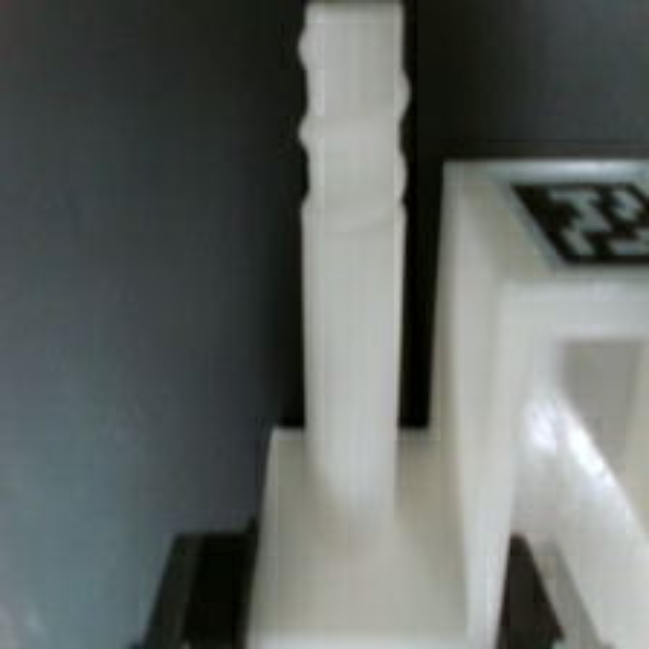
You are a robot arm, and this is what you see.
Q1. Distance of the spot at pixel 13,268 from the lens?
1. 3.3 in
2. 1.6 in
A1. 1

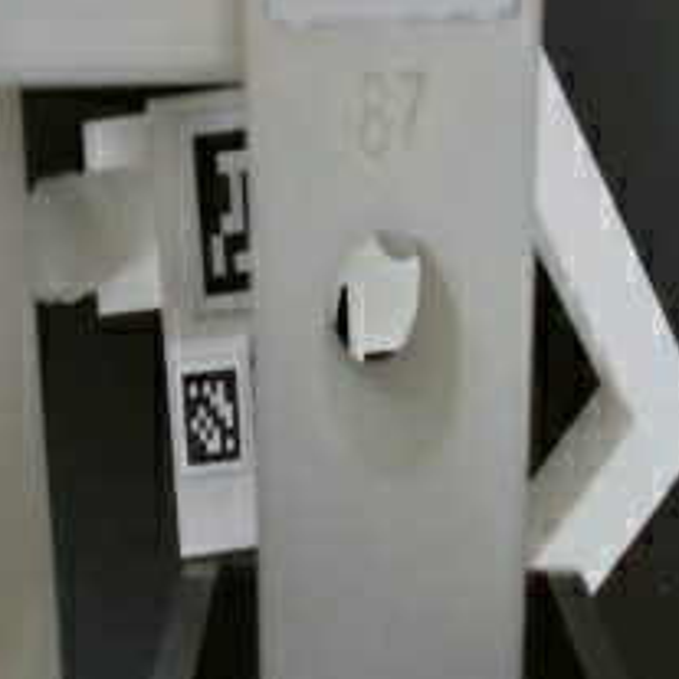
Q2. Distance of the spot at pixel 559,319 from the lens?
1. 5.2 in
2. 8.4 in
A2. 2

